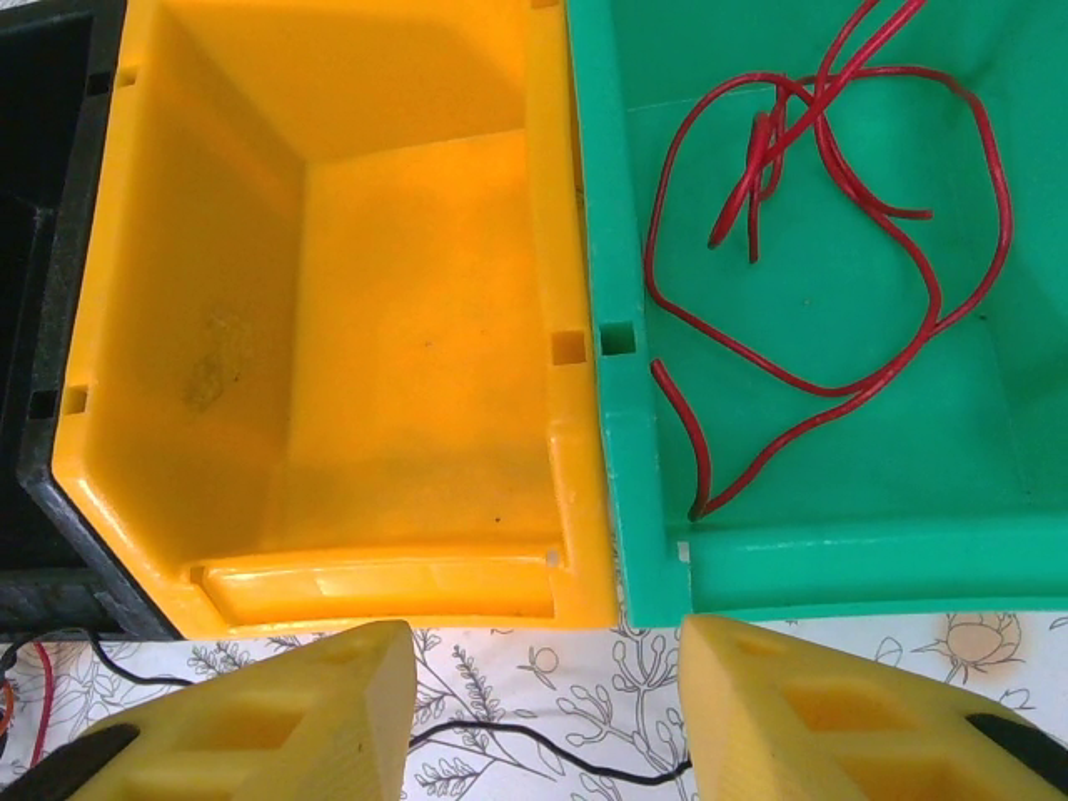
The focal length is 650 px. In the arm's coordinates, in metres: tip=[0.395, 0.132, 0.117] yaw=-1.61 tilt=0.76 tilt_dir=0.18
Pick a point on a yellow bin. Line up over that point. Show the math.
Yellow bin: at (418, 336)
Spot straight below the gripper: (600, 628)
Gap right in the picture ≈ -0.061 m
Gap up in the picture ≈ 0.093 m
Picture right, in the arm's axes = (cos(yaw), sin(yaw)) = (cos(-1.61), sin(-1.61)) = (-0.039, -0.999)
Picture up, in the arm's axes = (-sin(yaw), cos(yaw)) = (0.999, -0.039)
Move = gap right × picture right + gap up × picture up = -0.061 × (-0.039, -0.999) + 0.093 × (0.999, -0.039) = (0.095, 0.057) m
Goal = tip + move = (0.395, 0.132) + (0.095, 0.057) = (0.490, 0.189) m
Distance to move = √(0.095² + 0.057²) = 0.111 m
Lined up before the move (within 0.02 m)? 0.111 ≥ 0.02, so no
